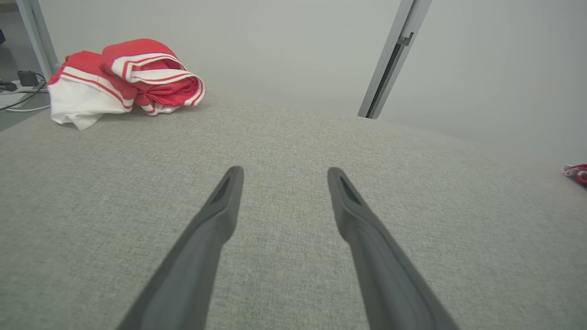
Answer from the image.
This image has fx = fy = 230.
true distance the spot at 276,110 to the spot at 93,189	258 mm
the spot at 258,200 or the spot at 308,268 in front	the spot at 308,268
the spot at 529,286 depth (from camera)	182 mm
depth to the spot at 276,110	373 mm
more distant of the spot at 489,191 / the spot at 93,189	the spot at 489,191
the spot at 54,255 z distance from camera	146 mm
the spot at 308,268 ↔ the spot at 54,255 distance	179 mm
